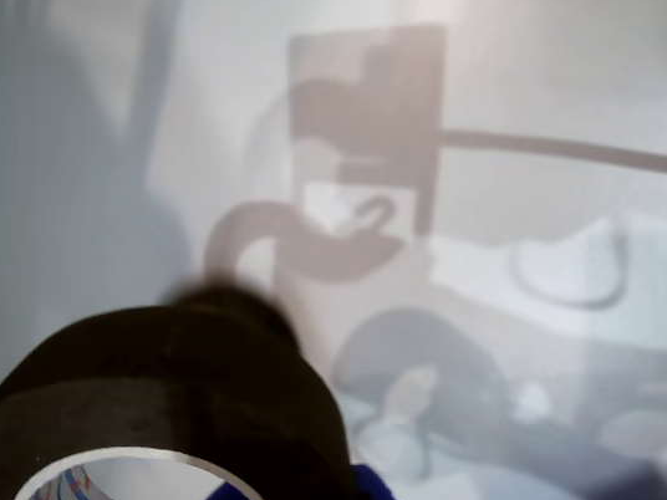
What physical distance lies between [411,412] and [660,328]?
85mm

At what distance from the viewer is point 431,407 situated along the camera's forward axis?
0.526 feet

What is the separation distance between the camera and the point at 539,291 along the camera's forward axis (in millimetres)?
130

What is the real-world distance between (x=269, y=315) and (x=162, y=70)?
104 millimetres

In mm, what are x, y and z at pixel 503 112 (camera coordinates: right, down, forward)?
(47, -38, 120)

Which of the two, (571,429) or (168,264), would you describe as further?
(168,264)

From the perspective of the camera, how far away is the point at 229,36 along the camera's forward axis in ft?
0.483

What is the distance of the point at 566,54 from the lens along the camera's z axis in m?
0.110

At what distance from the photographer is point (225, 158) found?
16.4 cm

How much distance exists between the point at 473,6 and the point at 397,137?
0.039 metres

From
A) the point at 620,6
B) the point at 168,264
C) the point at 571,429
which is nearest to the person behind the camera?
the point at 620,6

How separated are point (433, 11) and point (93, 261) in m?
0.195

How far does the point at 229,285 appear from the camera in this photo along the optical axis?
0.185 metres

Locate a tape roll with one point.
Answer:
(156,425)

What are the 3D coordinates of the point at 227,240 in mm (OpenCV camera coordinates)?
(-44, -4, 178)

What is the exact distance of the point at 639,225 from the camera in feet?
0.375

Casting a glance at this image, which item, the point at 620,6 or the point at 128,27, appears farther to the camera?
the point at 128,27

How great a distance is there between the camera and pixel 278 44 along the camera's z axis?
0.141 meters
